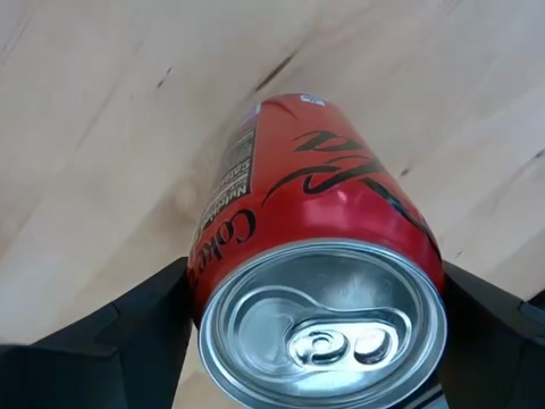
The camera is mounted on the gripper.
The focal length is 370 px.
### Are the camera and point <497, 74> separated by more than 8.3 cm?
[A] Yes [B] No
A

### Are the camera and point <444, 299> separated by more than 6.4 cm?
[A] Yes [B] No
A

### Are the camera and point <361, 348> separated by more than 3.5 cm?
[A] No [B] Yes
B

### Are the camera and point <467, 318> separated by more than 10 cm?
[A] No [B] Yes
A

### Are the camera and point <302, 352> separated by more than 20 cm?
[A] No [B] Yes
A

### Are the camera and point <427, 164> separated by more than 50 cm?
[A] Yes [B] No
B

